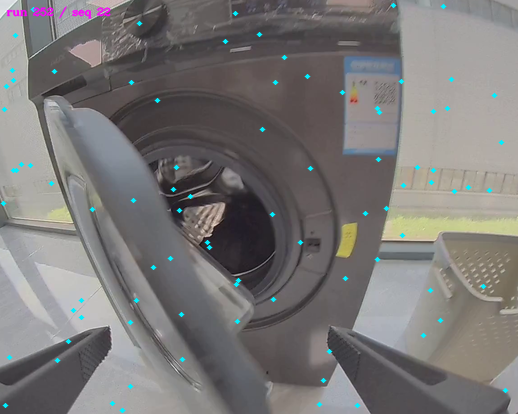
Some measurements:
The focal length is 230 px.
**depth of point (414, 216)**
Roughly 37 inches.

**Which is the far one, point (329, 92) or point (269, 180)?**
Point (269, 180).

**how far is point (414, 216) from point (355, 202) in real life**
Roughly 34 inches.

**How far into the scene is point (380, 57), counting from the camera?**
Roughly 9 inches.

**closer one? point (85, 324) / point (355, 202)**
Point (355, 202).

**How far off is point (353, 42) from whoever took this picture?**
Roughly 9 inches.

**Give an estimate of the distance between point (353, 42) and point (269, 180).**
Roughly 8 inches.

